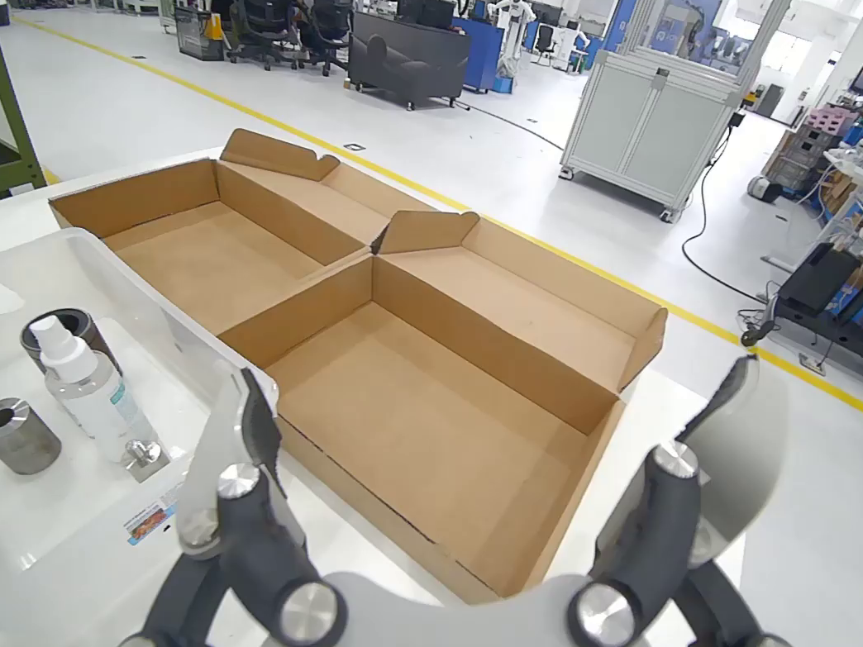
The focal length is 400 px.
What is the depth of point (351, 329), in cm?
46.4
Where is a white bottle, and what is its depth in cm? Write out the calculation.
Pixel: (82, 378)
Edges: (63, 407), (113, 365)
Apparent span = sqrt((113 - 63)^2 + (407 - 365)^2) = 65 px
Physical span ≈ 4.3 cm
Distance = focal length * physical span / apparent span = 400 * 4.3 / 65 = 26.5 cm
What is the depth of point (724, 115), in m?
2.043
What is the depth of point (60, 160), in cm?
171.2
